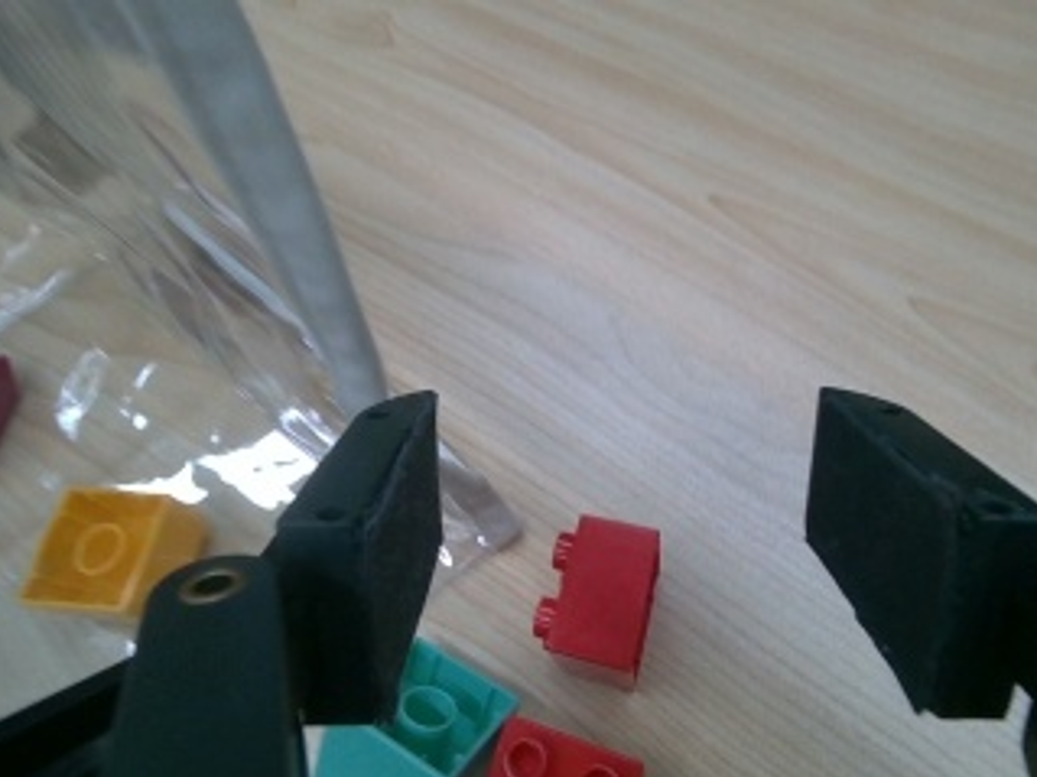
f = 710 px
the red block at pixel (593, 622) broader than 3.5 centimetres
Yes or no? No
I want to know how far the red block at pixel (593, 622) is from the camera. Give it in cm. 15.2 centimetres
